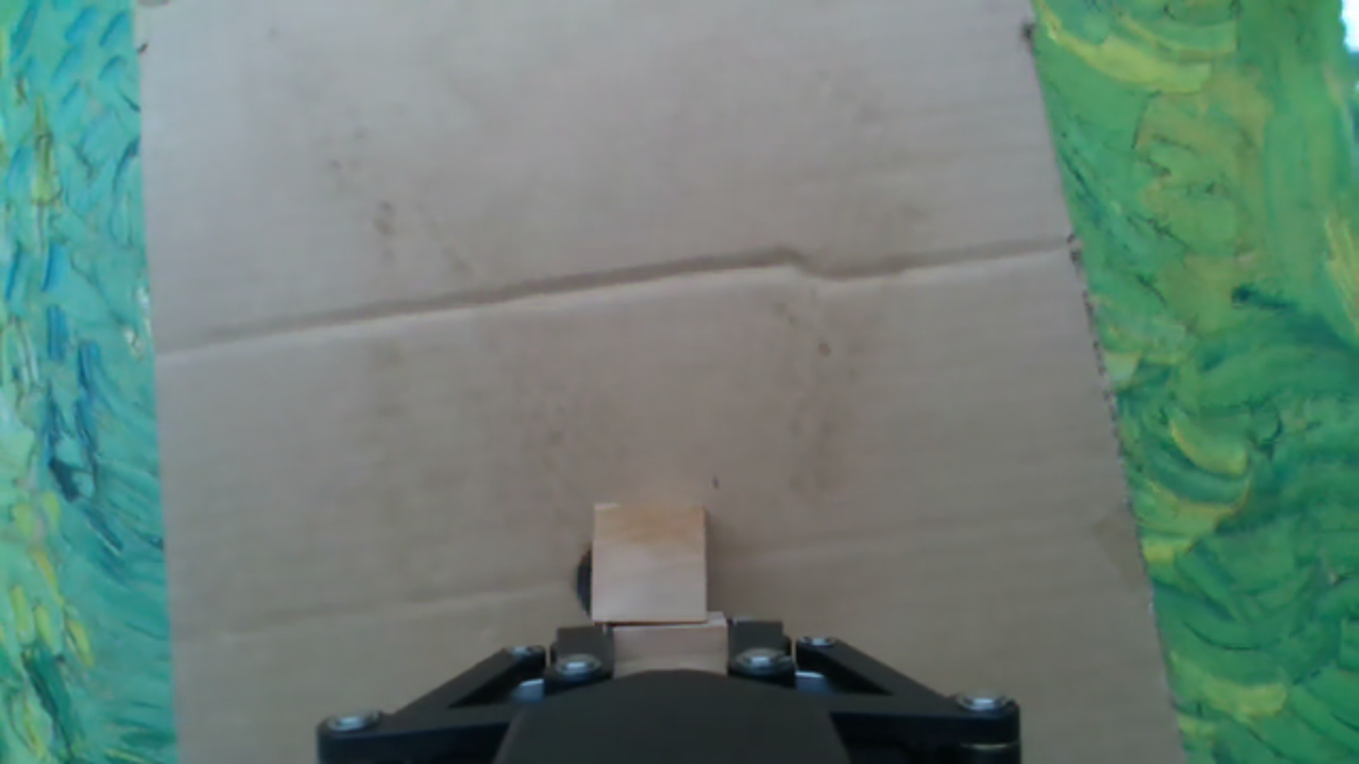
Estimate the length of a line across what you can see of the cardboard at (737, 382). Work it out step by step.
True size ≈ 28.7 cm
Opposite edges: (160, 382), (1101, 382)
Size in pixels = 1101 − 160 = 941 px
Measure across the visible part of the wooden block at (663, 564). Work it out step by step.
True size ≈ 2.9 cm
Opposite edges: (593, 564), (703, 564)
Size in pixels = 703 − 593 = 110 px
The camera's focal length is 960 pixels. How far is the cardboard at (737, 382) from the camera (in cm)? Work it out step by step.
Distance from the camera = focal length × true size / size in pixels = 960 × 28.7 / 941 = 29.3 cm
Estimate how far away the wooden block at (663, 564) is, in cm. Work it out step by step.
Distance from the camera = focal length × true size / size in pixels = 960 × 2.9 / 110 = 25.3 cm
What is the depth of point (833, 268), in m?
0.296
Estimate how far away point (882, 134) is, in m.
0.302
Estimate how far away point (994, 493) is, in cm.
28.5
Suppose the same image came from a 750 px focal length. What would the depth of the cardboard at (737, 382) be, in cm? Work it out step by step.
Distance from the camera = focal length × true size / size in pixels = 750 × 28.7 / 941 = 22.9 cm
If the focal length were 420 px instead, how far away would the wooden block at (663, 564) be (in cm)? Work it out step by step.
Distance from the camera = focal length × true size / size in pixels = 420 × 2.9 / 110 = 11.1 cm
